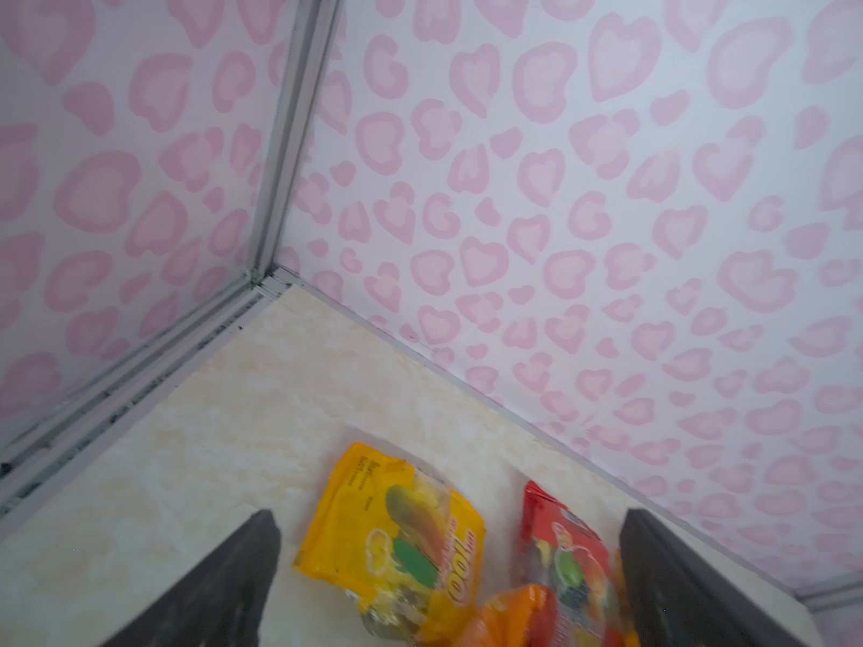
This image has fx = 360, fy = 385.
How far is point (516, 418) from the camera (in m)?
0.632
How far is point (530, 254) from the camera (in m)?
0.515
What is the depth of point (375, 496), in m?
0.369
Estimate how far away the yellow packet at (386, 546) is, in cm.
35.4
